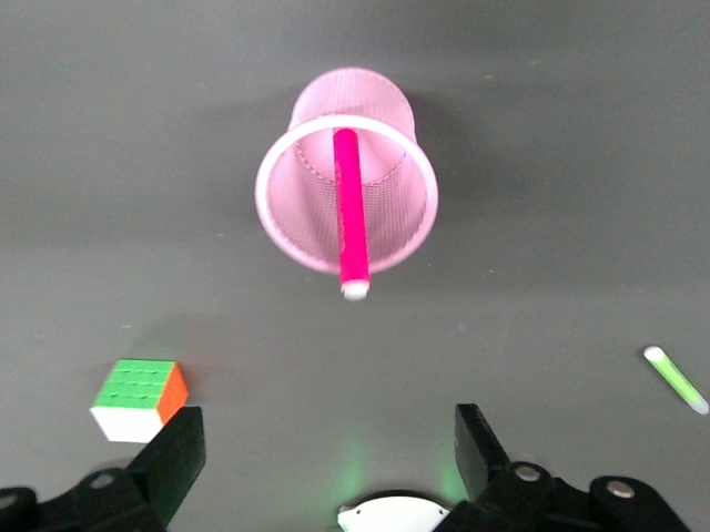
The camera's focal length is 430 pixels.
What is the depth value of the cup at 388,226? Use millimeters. 257 millimeters
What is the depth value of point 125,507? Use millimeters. 91 millimeters
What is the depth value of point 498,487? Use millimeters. 100 millimeters
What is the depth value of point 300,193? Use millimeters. 262 millimeters
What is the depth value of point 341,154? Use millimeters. 240 millimeters
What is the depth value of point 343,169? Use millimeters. 236 millimeters
